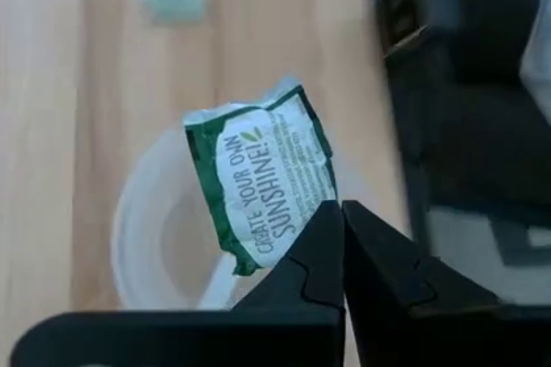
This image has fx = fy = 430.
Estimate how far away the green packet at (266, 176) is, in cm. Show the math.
Actual size ~ 3.6 cm
Edges: (206, 198), (330, 153)
Apparent size = sqrt((330 - 206)**2 + (198 - 153)**2) = 132 px
Distance from the camera = focal length * actual size / apparent size = 430 * 3.6 / 132 = 11.7 cm
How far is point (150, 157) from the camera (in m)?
0.213
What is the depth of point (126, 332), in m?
0.035
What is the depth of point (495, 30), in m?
0.661
